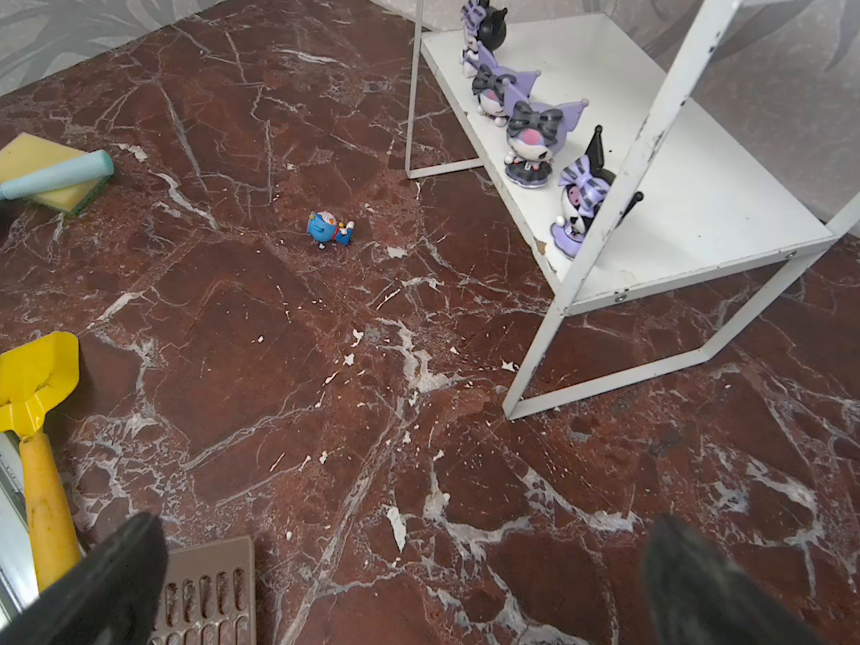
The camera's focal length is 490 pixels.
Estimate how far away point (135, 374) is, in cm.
41.8
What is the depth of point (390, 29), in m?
0.780
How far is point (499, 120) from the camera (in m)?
0.369
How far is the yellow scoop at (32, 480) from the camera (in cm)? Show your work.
Actual size ~ 16.6 cm
Edges: (31, 342), (33, 559)
Apparent size = sqrt((33 - 31)**2 + (559 - 342)**2) = 217 px
Distance from the camera = focal length * actual size / apparent size = 490 * 16.6 / 217 = 37.5 cm
